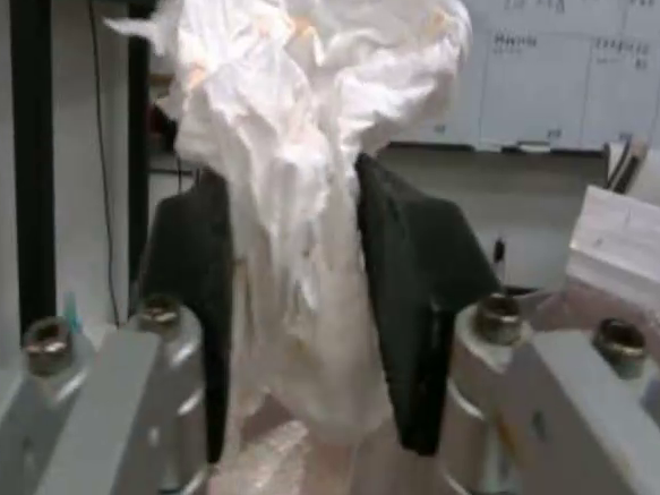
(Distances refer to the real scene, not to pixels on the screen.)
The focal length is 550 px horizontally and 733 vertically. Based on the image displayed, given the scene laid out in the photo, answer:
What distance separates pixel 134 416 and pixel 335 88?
7.7 centimetres

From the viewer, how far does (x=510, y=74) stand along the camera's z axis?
2.737 metres

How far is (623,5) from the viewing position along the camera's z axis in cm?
264.0

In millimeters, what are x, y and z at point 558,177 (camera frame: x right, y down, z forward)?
(1189, -282, 3070)

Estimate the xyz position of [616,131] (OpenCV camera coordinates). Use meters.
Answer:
(1.392, -0.431, 2.886)

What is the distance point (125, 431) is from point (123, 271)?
1344mm

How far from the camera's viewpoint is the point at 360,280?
12.2cm

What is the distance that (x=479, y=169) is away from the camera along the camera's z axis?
301.8cm

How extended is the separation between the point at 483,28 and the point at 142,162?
1919 mm

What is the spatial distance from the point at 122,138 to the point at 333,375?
122.9cm

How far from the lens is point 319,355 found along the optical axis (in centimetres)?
12.2

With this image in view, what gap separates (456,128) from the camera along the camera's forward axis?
108.09 inches

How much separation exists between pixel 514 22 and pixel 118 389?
2.824 metres

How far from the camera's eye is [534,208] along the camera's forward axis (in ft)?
10.203

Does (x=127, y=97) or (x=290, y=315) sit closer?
(x=290, y=315)

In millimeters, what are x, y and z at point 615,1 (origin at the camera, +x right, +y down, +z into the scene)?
(1283, -842, 2635)

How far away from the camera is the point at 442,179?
9.855 ft

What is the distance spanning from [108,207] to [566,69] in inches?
92.57

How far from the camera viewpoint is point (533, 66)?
275.0cm
